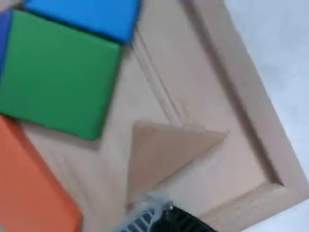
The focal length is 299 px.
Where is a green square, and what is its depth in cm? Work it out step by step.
Location: (57, 73)
Edge pixels: (42, 124), (71, 28)
Span in the image = sqrt((71 - 42)^2 + (124 - 28)^2) = 100 px
Physical span ≈ 3.6 cm
Distance = focal length * physical span / span in the image = 299 * 3.6 / 100 = 10.8 cm
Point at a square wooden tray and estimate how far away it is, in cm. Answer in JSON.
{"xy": [262, 142], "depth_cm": 12.4}
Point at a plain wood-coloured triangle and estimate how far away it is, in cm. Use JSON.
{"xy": [170, 149], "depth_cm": 12.3}
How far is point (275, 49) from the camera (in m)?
0.118
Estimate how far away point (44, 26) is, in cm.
10.5
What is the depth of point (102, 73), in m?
0.109
